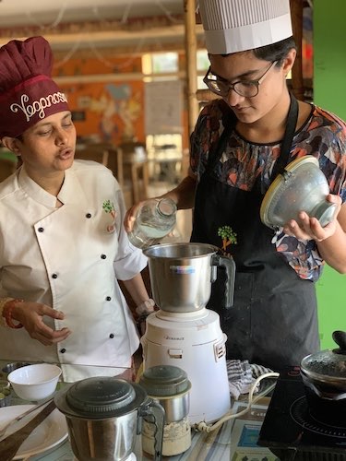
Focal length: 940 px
Question: Can you tell how far the white ceramic bowl @ (34, 381) is from the camera? (in feet)
Answer: Close to 6.8 ft.

Question: Can you tell how far the black-rimmed eyeglasses is from the camera? (in feet)
Answer: Close to 6.8 ft.

Question: Can you tell how far the blender jar lid @ (102, 397) is from the camera? (in feet)
Answer: Close to 5.2 ft.

Question: Can you tell how far the spot at pixel (19, 283) is from the camera? (in feet)
Answer: Close to 7.7 ft.

Question: Can you tell how far the spot at pixel (223, 116) is from the camera? (in feet)
Answer: Close to 7.6 ft.

